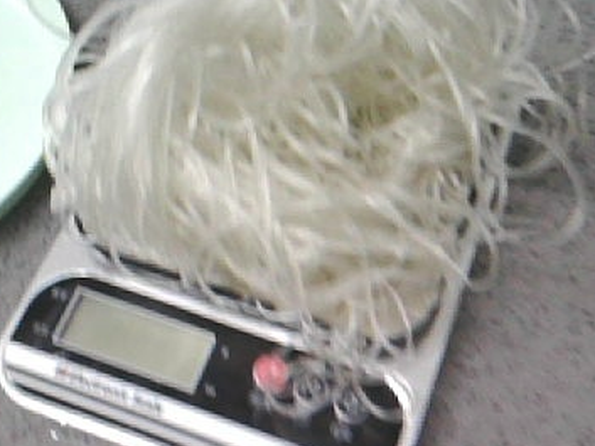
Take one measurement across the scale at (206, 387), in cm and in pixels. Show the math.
Real span: about 14.9 cm
Edges: (26, 292), (425, 411)
Span in the image = sqrt((425 - 26)^2 + (411 - 292)^2) = 416 px
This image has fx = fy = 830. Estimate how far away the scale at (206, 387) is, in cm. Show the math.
Distance from the camera = focal length * real span / span in the image = 830 * 14.9 / 416 = 29.7 cm
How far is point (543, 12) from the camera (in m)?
0.384
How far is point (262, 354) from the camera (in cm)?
28.9
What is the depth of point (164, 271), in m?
0.302
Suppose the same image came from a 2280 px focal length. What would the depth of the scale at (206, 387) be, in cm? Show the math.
Distance from the camera = focal length * real span / span in the image = 2280 * 14.9 / 416 = 81.7 cm
